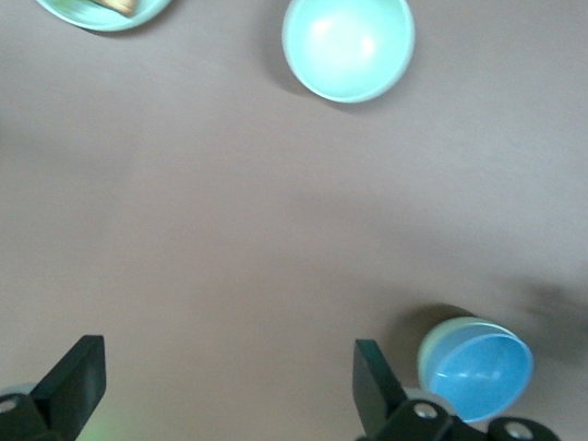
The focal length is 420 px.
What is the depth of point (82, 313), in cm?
58.4
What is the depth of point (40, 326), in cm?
58.9
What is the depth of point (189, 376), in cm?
60.0
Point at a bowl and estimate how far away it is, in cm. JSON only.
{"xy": [348, 28], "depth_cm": 48.5}
